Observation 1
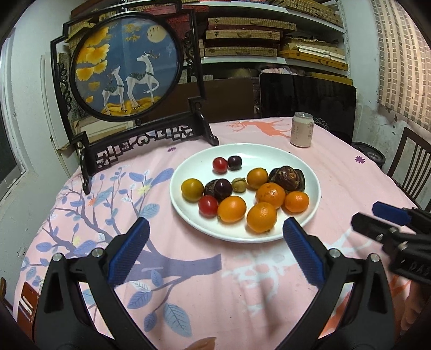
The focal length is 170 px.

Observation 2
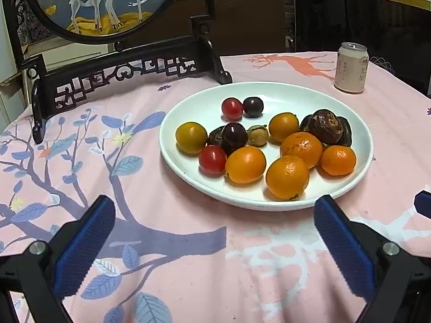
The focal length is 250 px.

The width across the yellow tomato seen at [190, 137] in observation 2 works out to 35 mm.
